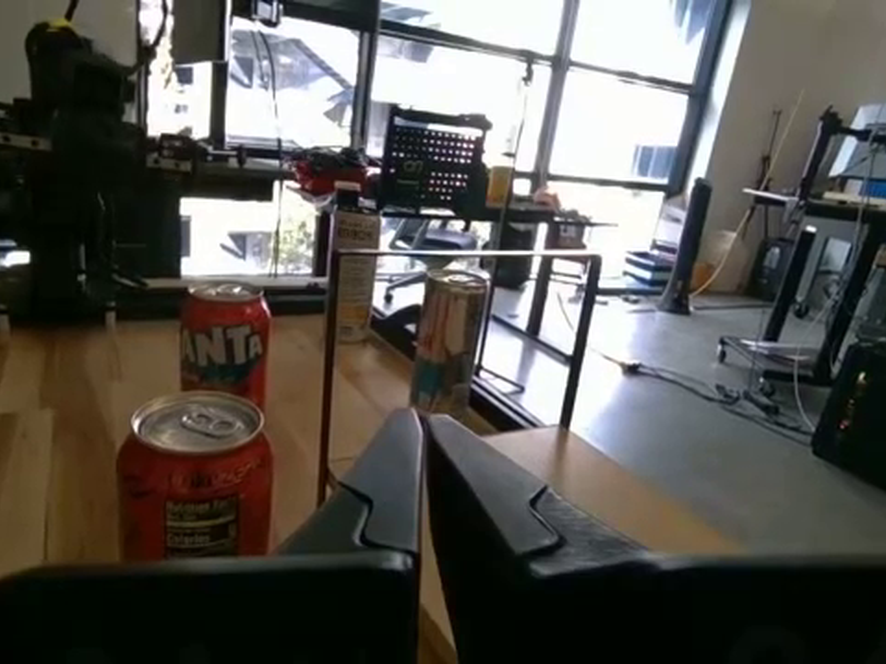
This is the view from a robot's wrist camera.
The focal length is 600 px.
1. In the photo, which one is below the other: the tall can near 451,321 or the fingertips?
The fingertips
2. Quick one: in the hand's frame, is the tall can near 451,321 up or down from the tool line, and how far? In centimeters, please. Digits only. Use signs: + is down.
10.8
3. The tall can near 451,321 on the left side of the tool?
No
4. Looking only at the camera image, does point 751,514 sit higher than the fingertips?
No
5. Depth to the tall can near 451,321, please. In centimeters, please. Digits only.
49.5
